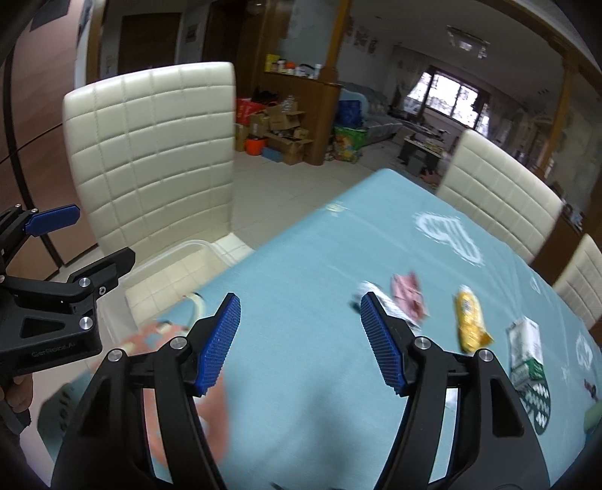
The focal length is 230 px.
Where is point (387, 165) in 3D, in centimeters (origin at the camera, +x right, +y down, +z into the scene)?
(111.3, -97.1, 270.5)

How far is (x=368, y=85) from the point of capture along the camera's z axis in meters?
3.80

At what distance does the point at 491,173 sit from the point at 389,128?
360.8 centimetres

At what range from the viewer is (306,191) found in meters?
1.83

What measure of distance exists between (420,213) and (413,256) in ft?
0.45

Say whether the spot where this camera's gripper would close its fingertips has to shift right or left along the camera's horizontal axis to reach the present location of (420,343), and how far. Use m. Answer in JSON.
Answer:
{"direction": "right", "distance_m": 0.043}

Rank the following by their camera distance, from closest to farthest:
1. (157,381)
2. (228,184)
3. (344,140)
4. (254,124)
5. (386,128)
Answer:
(157,381), (228,184), (254,124), (344,140), (386,128)

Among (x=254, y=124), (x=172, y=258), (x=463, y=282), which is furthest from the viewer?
(x=254, y=124)

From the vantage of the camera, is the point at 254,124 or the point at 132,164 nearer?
the point at 132,164

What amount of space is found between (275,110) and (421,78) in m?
4.40

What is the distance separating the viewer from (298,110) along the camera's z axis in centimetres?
198.4

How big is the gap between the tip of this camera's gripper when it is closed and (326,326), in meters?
0.09

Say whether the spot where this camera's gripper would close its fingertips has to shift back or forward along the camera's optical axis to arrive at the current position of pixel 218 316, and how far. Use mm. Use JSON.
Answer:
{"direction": "back", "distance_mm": 36}

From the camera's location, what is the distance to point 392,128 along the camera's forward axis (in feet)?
11.61

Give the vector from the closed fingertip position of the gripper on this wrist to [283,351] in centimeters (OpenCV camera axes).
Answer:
(-1.5, 5.5, 5.1)

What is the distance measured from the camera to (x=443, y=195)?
0.55 m

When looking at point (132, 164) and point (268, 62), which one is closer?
point (132, 164)

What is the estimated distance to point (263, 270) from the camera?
241 millimetres

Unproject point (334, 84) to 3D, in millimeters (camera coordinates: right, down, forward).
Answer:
(302, -1401, 1708)

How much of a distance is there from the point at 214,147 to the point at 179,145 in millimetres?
89

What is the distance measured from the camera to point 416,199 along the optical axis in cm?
44.3

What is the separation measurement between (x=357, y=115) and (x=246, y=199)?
166.8cm

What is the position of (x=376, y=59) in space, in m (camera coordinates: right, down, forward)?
(1.516, -3.651, 3.399)

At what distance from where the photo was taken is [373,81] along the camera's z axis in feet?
12.51

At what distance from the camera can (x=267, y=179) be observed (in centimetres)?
186.1

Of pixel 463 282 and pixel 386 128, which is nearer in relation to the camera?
pixel 463 282

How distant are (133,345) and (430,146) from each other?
3339 mm
